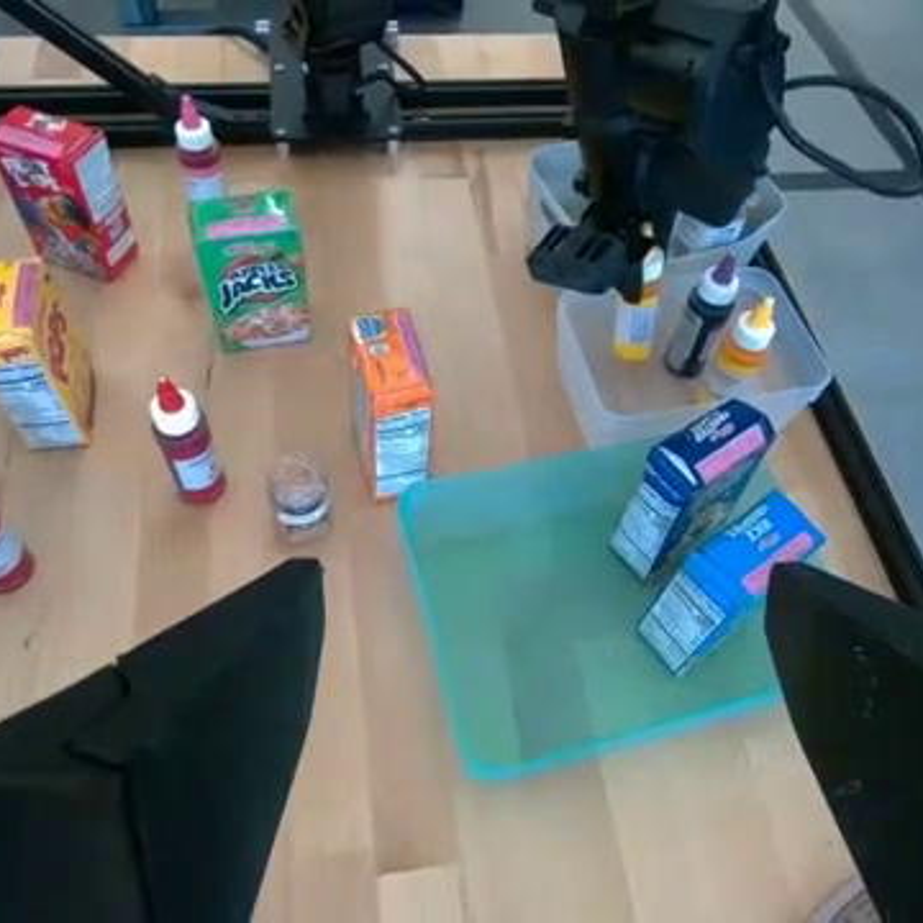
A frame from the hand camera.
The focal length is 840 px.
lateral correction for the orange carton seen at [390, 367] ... Left
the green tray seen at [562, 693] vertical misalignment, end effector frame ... 273 millimetres down
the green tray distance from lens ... 533 millimetres
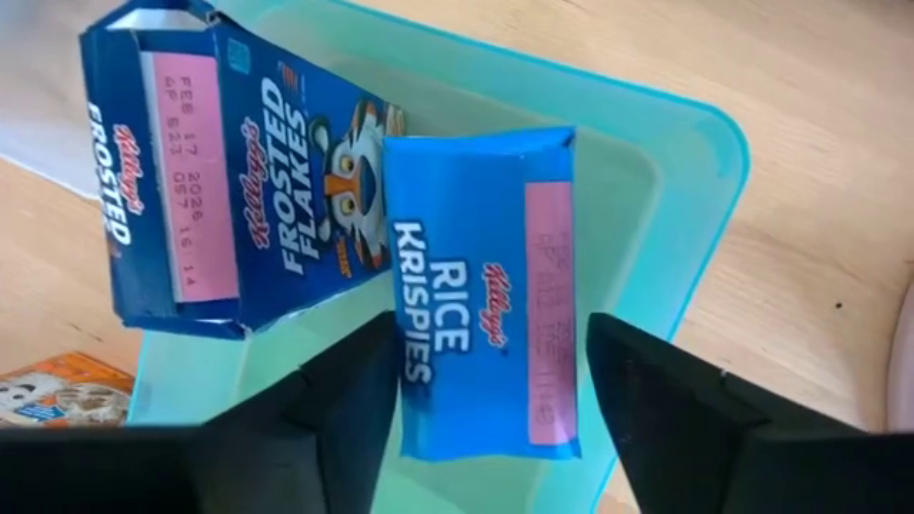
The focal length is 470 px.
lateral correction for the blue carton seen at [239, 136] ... Left
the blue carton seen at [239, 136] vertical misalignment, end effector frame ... 43 millimetres up
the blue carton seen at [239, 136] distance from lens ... 110 millimetres
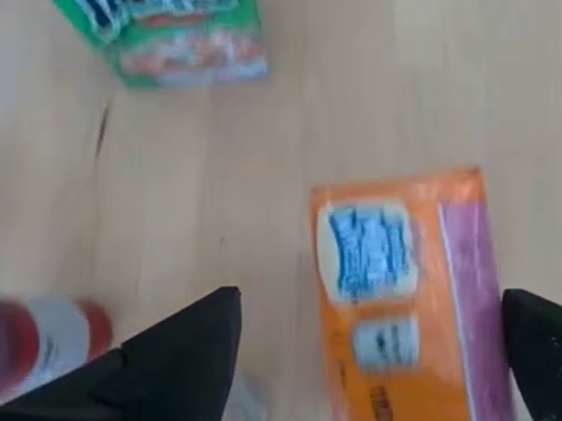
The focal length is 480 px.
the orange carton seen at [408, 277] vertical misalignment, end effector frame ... 10 millimetres up
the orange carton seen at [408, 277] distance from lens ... 102 millimetres
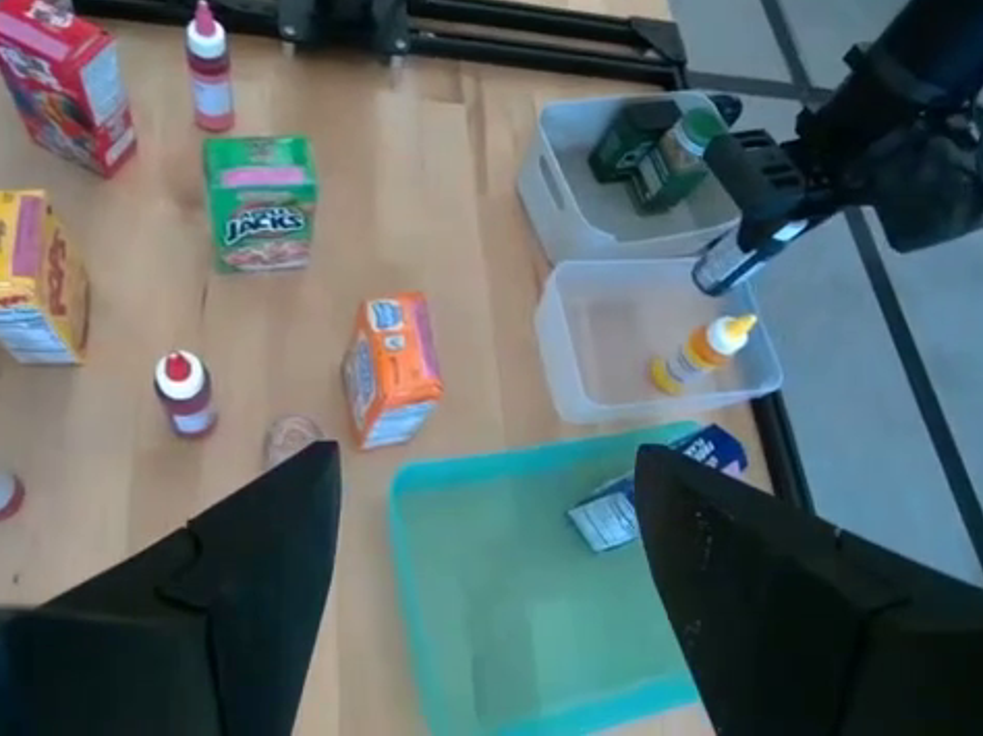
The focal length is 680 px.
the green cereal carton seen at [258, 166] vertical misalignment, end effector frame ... 18 millimetres up
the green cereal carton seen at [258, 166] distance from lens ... 446 millimetres
